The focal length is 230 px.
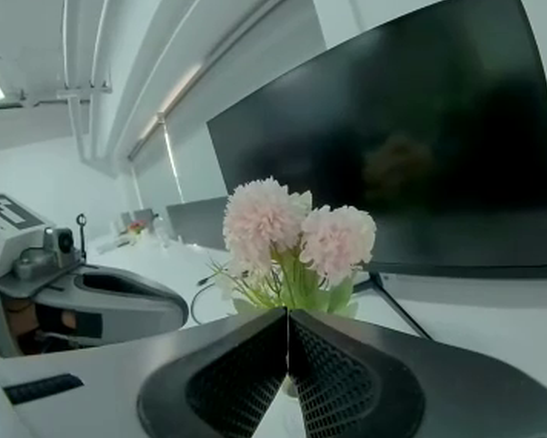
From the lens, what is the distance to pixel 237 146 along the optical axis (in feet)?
1.582

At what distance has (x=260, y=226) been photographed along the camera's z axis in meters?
0.151

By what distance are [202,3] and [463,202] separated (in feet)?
3.817

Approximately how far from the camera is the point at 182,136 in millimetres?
1526

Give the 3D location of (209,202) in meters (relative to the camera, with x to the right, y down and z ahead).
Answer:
(-0.264, -0.067, 0.947)

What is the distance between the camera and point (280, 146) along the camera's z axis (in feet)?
1.329

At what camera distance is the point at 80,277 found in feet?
0.531

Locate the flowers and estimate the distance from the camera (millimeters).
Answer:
(295, 245), 151 millimeters

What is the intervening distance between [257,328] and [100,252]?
2.058 m

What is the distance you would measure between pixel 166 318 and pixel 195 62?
4.635 ft

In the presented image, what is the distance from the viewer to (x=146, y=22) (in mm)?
891

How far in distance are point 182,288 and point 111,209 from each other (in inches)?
115.18

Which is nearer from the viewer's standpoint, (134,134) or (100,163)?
(134,134)

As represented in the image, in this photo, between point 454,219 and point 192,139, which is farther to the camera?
point 192,139

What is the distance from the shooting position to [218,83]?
3.543ft

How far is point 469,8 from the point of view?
0.466 feet

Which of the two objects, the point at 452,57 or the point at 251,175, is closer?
the point at 452,57

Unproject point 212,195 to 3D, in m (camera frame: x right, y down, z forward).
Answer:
(-0.383, -0.141, 1.440)
